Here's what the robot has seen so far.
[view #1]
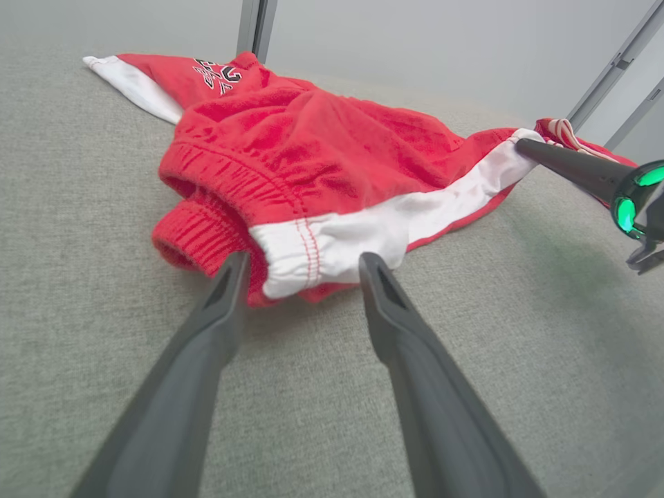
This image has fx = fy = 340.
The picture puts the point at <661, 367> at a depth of 22.5 centimeters.
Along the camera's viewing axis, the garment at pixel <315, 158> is 13.9 centimeters out.
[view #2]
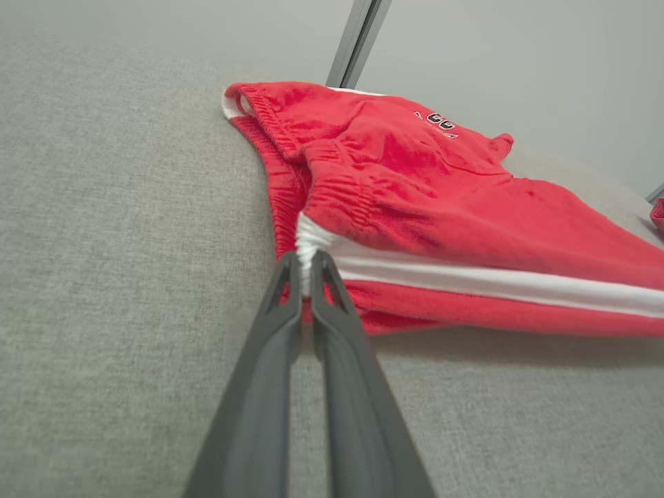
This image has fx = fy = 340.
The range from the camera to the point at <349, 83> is 68.1 centimeters.
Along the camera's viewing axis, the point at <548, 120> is 79.7 centimeters out.
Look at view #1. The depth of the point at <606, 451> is 17.0 centimeters.
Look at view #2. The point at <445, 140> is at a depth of 26.8 centimeters.
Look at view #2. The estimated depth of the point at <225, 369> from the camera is 12.3 centimeters.
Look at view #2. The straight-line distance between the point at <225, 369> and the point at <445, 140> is 23.3 centimeters.
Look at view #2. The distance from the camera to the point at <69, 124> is 17.8 centimeters.
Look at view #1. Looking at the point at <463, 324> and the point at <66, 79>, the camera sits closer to the point at <463, 324>.
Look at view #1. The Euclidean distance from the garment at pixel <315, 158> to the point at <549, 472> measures 17.2 centimeters.
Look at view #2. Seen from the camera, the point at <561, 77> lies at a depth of 72.7 centimeters.
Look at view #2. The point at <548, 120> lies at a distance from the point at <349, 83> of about 48.8 centimeters.
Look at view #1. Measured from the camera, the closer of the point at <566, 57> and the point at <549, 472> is the point at <549, 472>.
